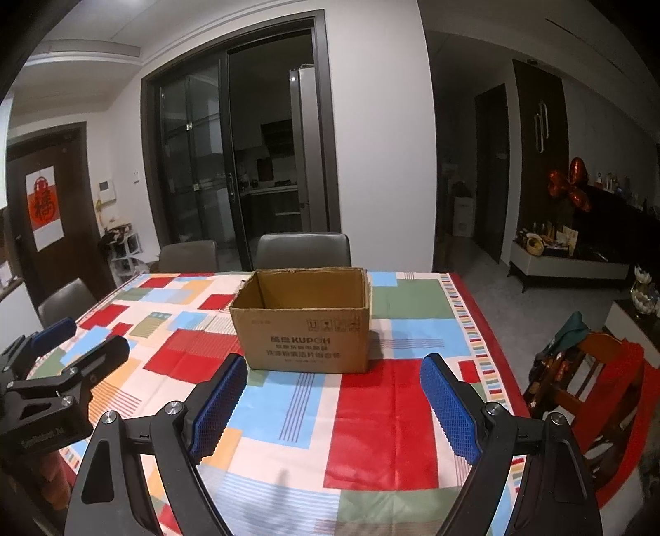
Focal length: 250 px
How far off is the spot at pixel (x=360, y=426) from whoever took this picture (cm)?
Answer:
35.1 centimetres
The spot at pixel (x=455, y=399) is how far from the camera (cm)?
Answer:
8.0 centimetres
Which is farther away in this picture, the spot at pixel (x=201, y=157) or the spot at pixel (x=128, y=307)?
Answer:
The spot at pixel (x=201, y=157)
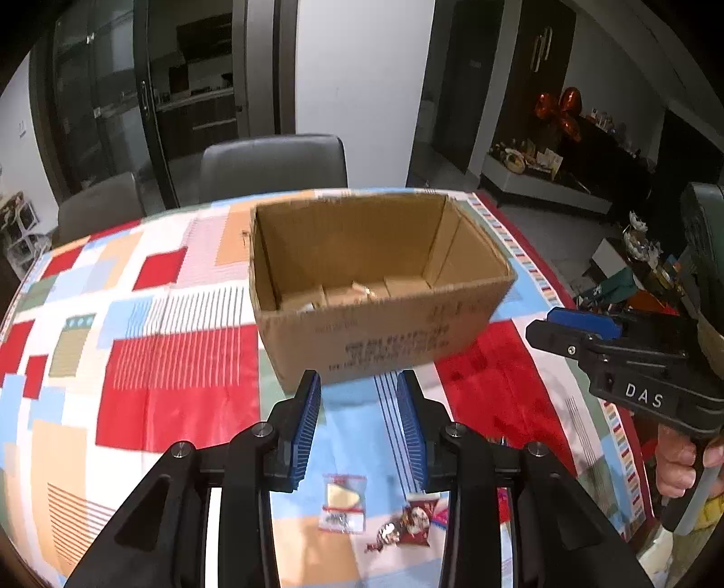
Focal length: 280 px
How far off is the spot at pixel (x=429, y=232) from whoever took this picture (cm)?
Answer:
35.3 centimetres
The spot at pixel (x=438, y=120) is how far from the camera (cm)?
Answer:
279.0 centimetres
Which is farther away in this picture, the spot at pixel (x=408, y=116) or the spot at pixel (x=325, y=319)?
Answer:
The spot at pixel (x=408, y=116)
